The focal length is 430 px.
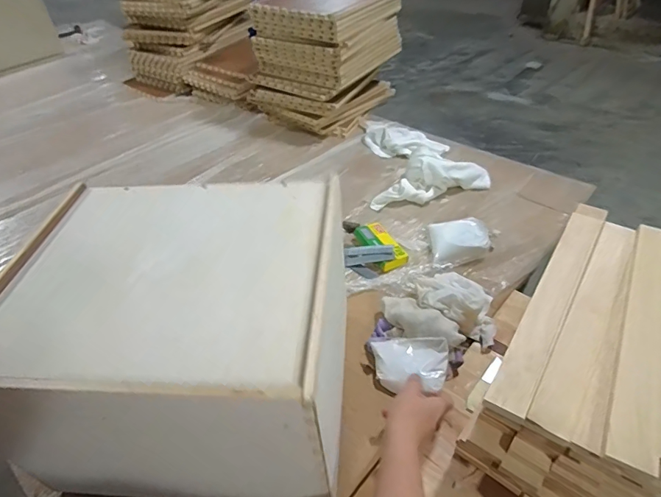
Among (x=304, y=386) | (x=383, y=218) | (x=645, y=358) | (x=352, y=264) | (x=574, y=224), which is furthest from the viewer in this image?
(x=383, y=218)

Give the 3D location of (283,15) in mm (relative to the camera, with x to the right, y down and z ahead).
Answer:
(-122, -593, 1135)

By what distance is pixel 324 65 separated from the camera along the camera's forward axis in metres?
1.130

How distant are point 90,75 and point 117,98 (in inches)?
10.03

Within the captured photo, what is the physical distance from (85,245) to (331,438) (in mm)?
394

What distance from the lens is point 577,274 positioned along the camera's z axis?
0.563 m

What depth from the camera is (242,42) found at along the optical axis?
5.378 ft

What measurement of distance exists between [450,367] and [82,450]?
0.520m

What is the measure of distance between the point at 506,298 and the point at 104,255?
65.8cm

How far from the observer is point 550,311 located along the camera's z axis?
20.61 inches

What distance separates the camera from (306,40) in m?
1.131

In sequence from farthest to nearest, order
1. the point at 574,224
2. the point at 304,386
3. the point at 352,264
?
the point at 352,264, the point at 574,224, the point at 304,386

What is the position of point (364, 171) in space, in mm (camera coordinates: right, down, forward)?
(86, -195, 1120)

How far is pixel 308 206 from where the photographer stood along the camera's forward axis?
549 mm

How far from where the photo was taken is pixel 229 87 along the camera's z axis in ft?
4.540

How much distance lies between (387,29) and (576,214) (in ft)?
2.783

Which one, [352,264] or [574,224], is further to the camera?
[352,264]

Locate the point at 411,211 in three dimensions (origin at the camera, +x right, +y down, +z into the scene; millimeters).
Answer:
(183, -81, 991)

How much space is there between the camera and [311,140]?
50.54 inches

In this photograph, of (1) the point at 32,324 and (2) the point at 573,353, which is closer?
(1) the point at 32,324

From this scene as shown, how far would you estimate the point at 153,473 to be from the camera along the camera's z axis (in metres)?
0.516

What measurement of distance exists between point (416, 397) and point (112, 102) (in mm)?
1489

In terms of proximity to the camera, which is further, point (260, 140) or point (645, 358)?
point (260, 140)
